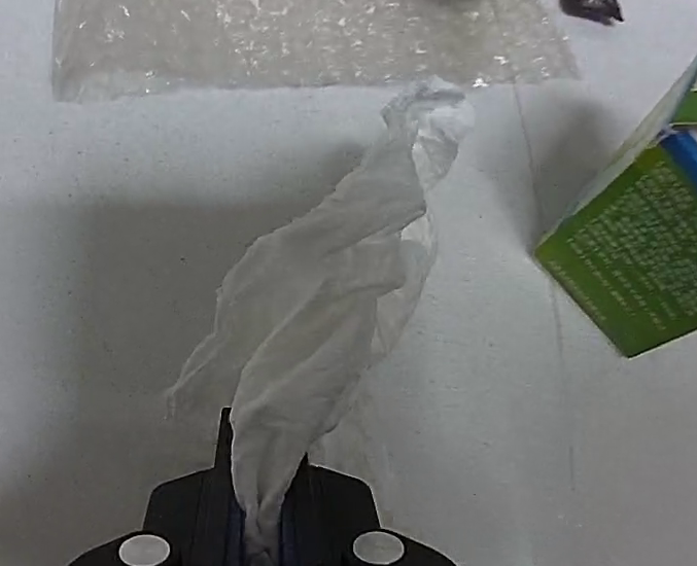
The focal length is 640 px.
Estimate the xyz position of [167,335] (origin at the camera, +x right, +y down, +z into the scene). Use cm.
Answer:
(-4.8, 1.4, 16.3)

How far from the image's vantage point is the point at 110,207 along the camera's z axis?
172 millimetres

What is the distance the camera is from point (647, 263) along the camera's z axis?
15.5 centimetres

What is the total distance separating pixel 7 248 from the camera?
162mm

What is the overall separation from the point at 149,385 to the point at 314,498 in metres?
0.084

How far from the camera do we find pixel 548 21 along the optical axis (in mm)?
231

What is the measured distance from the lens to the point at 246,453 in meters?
0.095

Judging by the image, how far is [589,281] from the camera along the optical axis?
0.582 ft

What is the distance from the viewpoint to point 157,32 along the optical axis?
0.639ft

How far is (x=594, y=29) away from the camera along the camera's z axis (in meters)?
0.236

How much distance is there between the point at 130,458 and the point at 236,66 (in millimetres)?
125

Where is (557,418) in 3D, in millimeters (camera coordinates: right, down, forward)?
(62, 39, 177)

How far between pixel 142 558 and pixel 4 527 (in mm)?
96

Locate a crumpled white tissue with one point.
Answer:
(334,252)

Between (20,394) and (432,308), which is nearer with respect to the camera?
(20,394)

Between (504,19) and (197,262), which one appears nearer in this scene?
(197,262)

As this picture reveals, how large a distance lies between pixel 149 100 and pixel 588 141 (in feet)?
0.496

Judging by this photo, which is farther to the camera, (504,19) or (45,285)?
(504,19)
